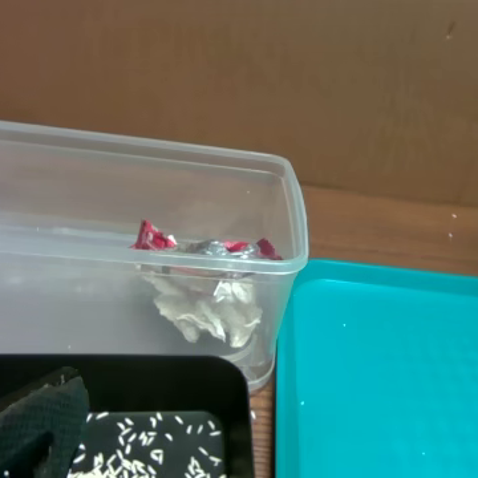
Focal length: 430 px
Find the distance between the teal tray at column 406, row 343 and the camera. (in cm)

Approximately 36.5 cm.

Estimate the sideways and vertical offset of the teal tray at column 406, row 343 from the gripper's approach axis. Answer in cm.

9.5 cm to the right; 16.7 cm down.

